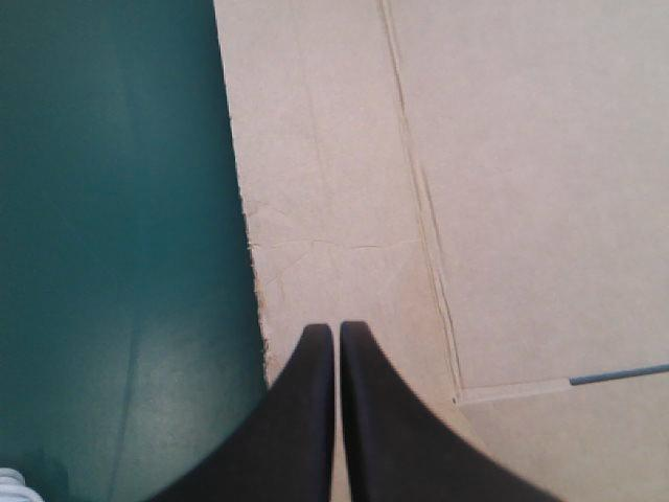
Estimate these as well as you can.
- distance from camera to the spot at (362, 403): 8.2 cm
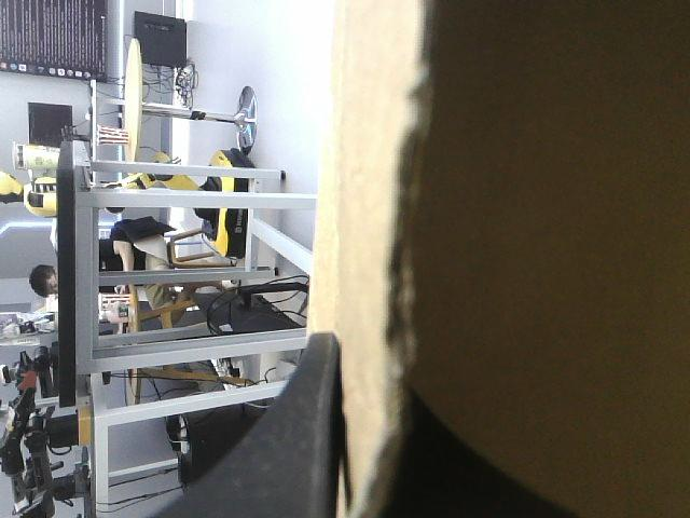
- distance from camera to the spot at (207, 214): 349.8 cm
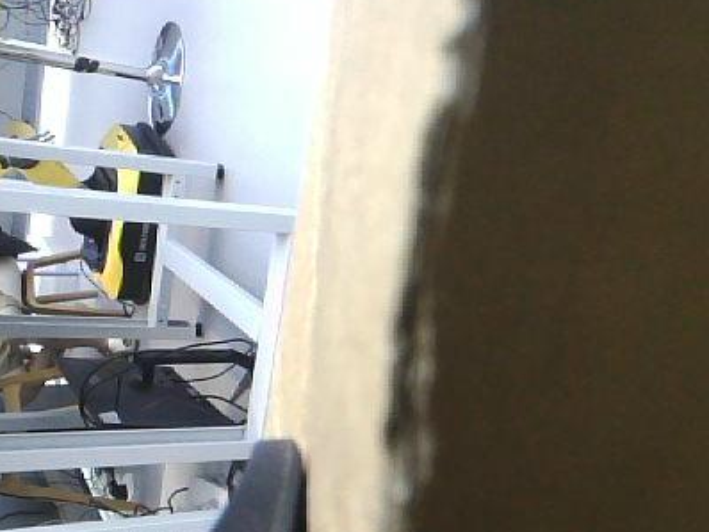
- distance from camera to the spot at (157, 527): 205.4 cm
